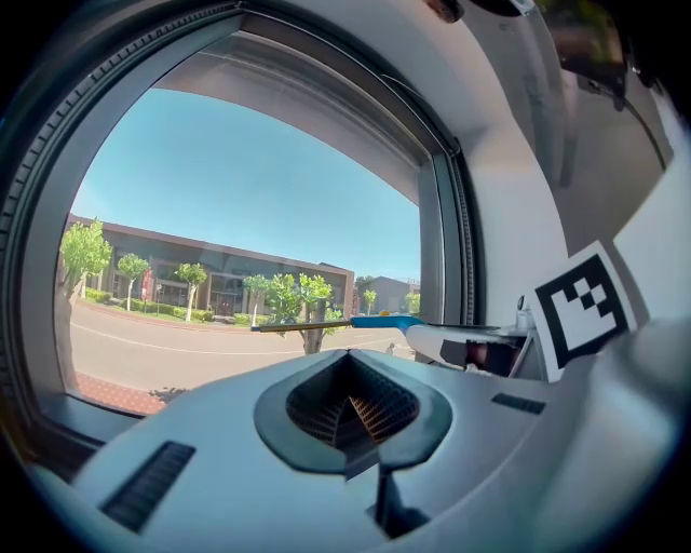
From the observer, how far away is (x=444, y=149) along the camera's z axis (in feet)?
1.43

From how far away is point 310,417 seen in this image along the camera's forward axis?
67 mm

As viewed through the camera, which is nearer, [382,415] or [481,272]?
[382,415]

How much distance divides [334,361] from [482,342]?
0.11 metres

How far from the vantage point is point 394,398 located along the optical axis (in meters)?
0.07

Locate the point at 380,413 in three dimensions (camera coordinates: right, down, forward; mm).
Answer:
(20, 78, 73)

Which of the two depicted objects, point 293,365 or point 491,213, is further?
point 491,213

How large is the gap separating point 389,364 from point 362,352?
20 millimetres

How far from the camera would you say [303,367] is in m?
0.08

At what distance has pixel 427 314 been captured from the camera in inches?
20.85

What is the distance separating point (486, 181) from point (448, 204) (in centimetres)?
16.4

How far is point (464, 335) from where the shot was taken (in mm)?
108

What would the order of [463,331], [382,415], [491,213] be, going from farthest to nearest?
[491,213]
[463,331]
[382,415]

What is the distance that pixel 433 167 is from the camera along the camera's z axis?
50.7cm

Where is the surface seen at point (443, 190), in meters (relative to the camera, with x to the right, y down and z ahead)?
(0.338, -0.286, 0.476)

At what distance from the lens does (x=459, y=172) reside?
17.78 inches

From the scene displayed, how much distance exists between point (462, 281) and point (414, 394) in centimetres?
47.7

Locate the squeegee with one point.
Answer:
(367, 322)
